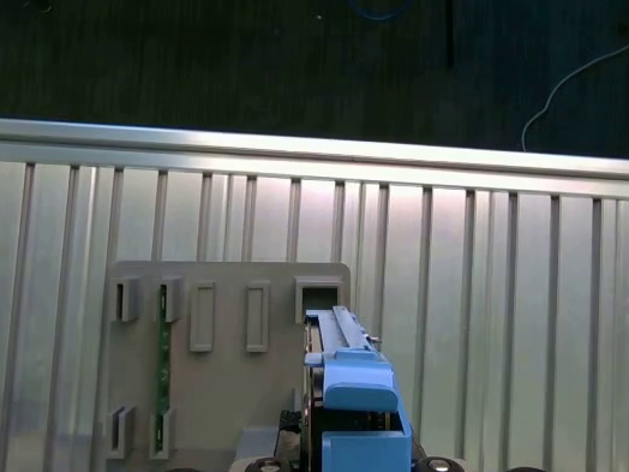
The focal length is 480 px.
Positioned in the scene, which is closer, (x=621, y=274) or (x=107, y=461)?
(x=107, y=461)

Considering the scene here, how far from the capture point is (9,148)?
421 mm

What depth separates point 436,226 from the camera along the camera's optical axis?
1.409 feet

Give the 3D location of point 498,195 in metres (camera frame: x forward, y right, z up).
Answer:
(0.432, 0.169, 0.038)

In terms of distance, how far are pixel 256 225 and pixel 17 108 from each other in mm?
1141

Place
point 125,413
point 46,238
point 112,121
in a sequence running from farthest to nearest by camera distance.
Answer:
1. point 112,121
2. point 46,238
3. point 125,413

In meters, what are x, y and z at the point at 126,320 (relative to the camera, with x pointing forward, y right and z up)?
(0.389, -0.153, -0.068)

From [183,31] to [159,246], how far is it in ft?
3.378

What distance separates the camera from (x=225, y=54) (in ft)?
4.127

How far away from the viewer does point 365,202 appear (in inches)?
16.88

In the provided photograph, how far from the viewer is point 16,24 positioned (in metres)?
1.252

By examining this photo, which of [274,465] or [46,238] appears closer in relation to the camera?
[274,465]

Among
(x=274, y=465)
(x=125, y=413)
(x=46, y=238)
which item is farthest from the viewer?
(x=46, y=238)

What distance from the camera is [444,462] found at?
0.113m

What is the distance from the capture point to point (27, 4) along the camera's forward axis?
1254 millimetres

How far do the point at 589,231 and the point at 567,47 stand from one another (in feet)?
3.591

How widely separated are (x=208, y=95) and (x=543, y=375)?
1.079 m

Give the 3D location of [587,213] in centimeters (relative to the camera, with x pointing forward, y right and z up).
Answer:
(43.3, 25.3, 2.1)

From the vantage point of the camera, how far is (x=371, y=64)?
126.5 centimetres

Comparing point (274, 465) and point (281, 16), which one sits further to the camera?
point (281, 16)

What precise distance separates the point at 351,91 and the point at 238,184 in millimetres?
916

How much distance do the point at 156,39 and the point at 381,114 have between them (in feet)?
2.083

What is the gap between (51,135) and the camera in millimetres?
420
